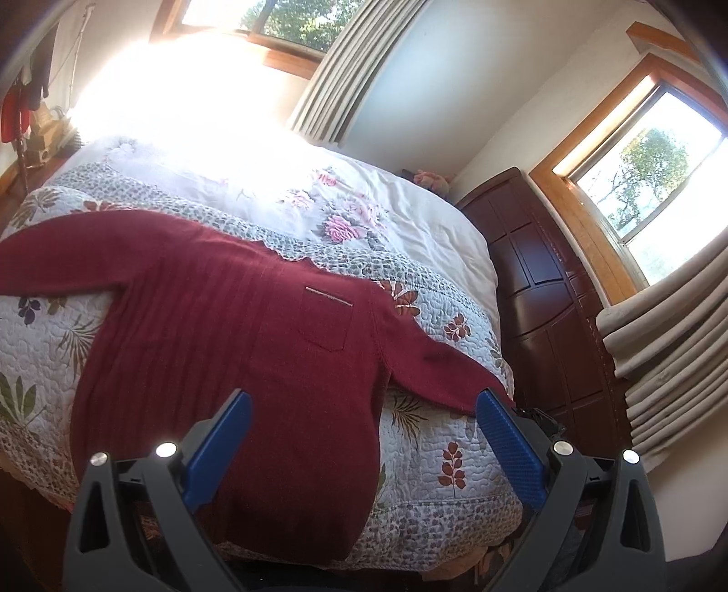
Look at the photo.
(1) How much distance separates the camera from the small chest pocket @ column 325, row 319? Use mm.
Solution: 437
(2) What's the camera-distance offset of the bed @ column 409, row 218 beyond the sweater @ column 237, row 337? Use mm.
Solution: 762
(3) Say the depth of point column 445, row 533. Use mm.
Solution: 389
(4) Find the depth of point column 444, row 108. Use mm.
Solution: 1485
